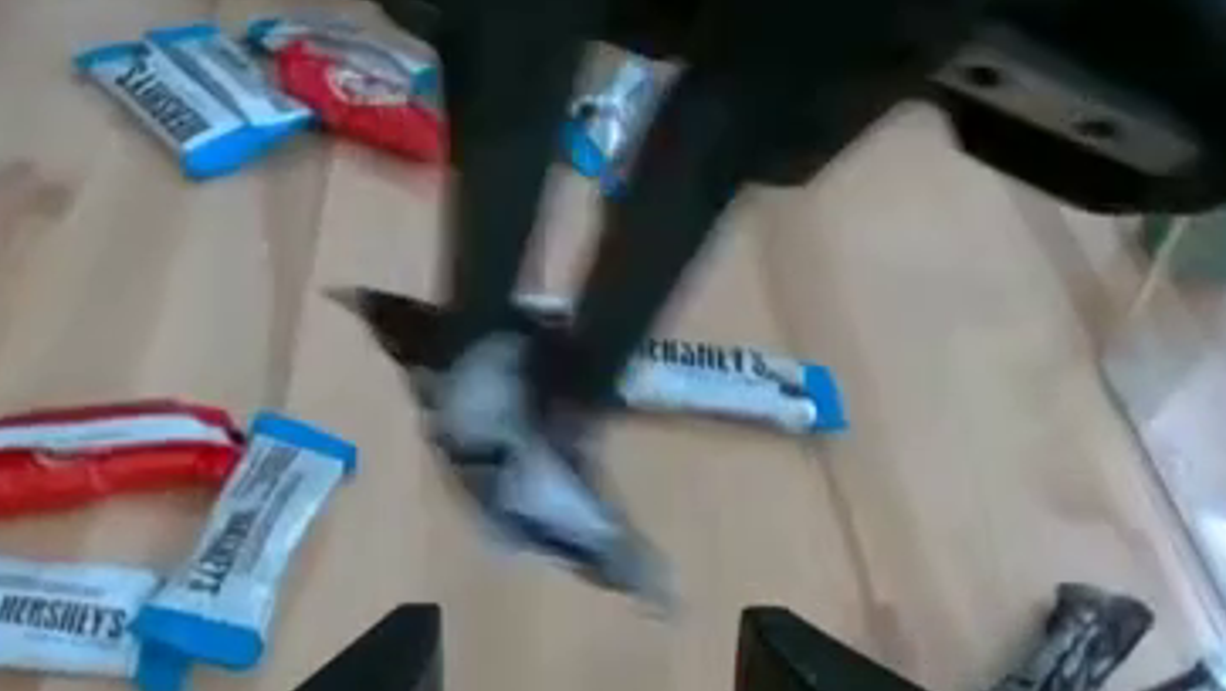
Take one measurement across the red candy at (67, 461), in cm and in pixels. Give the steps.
Physical span ≈ 2.9 cm
Edges: (60, 410), (75, 507)
Apparent span = √((75 − 60)² + (507 − 410)²) = 98 px
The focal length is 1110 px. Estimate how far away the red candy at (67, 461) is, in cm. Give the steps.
Depth = focal length × physical span ÷ apparent span = 1110 × 2.9 ÷ 98 = 32.8 cm
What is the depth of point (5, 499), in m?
0.299
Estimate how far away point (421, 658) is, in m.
0.092
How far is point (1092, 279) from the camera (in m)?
0.506
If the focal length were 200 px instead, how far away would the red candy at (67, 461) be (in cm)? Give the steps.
Depth = focal length × physical span ÷ apparent span = 200 × 2.9 ÷ 98 = 5.9 cm
